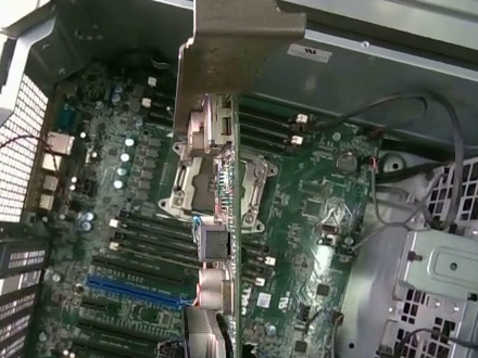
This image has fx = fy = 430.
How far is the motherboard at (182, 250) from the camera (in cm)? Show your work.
Real size ~ 29.4 cm
Edges: (43, 221), (345, 284)
Apparent size = sqrt((345 - 43)**2 + (284 - 221)**2) = 309 px
Depth = focal length * real size / apparent size = 430 * 29.4 / 309 = 40.9 cm
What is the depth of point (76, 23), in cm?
30.9
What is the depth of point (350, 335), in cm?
42.3
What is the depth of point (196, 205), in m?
0.406
